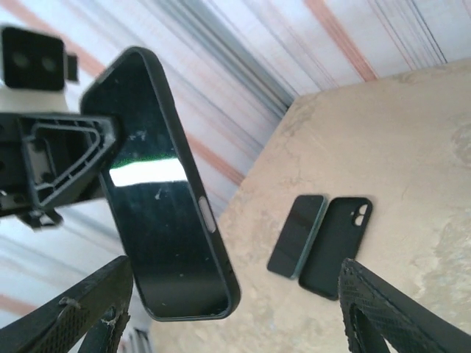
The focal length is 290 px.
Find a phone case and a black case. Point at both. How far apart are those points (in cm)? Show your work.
Phone case: at (339, 237), depth ≈ 41.6 cm
Black case: at (160, 86), depth ≈ 14.9 cm
Gap across the image ≈ 23.3 cm
Depth gap = 41.6 − 14.9 = 26.7 cm
Straight-line distance = √(gap across the image² + depth gap²) = √(23.3² + 26.7²) = 35.4 cm
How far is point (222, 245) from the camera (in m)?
0.146
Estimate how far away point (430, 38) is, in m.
0.442
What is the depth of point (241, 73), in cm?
78.4
